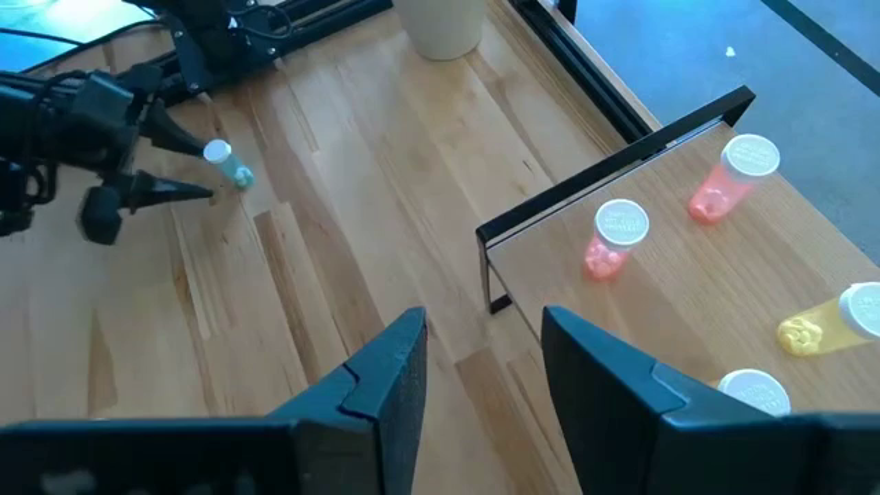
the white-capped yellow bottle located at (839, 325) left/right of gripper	right
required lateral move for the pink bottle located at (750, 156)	right
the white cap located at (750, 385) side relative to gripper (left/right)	right
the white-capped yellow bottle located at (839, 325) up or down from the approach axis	down
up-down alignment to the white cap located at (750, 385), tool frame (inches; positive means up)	-2.7
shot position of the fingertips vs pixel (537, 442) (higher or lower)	higher
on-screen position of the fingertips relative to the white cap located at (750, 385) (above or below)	above
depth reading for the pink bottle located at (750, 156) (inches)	9.3
